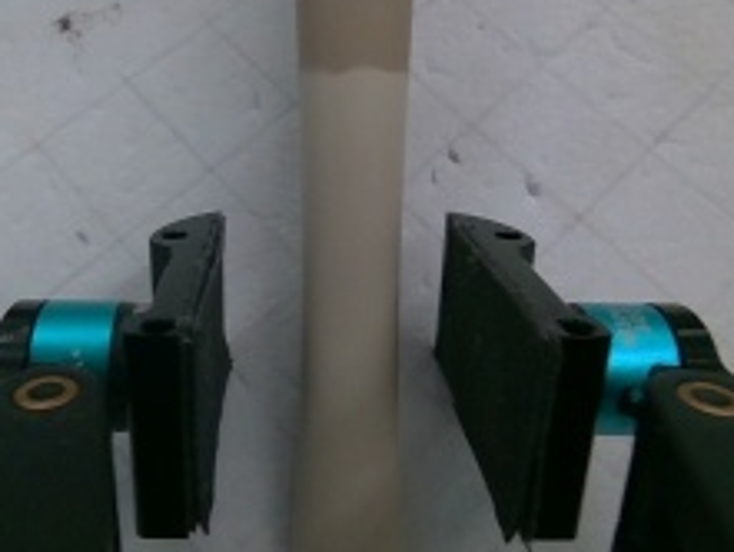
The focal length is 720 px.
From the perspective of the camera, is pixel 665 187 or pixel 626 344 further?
pixel 665 187

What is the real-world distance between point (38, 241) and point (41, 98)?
1.12 inches

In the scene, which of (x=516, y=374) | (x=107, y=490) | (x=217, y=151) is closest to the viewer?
(x=107, y=490)

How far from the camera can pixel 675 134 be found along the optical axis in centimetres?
13.4

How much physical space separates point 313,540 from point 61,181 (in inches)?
2.84

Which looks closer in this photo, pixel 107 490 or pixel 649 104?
pixel 107 490

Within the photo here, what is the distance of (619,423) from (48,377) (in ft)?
0.195

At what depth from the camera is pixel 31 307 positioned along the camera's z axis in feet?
0.250

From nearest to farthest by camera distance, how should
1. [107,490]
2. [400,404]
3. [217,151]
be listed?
[107,490] → [400,404] → [217,151]

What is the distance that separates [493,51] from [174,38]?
0.195 ft

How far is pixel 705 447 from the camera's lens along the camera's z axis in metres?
0.066

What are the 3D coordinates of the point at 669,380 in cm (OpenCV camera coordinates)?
(2.8, 1.0, 7.4)

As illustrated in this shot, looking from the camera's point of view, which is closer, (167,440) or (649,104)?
(167,440)

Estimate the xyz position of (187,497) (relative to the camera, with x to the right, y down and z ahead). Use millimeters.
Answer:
(-18, 22, 72)

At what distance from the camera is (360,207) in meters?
0.090

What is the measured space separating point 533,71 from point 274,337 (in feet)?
0.227

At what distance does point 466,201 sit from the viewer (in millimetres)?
125

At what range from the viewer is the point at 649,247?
12.6cm

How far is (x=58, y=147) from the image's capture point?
4.68 inches

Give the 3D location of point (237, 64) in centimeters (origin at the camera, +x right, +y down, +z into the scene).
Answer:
(-2.4, -3.9, 12.9)

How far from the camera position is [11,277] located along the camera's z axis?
11.0 cm

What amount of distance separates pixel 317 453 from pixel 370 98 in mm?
45

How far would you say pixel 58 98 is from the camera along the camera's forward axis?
12.2cm
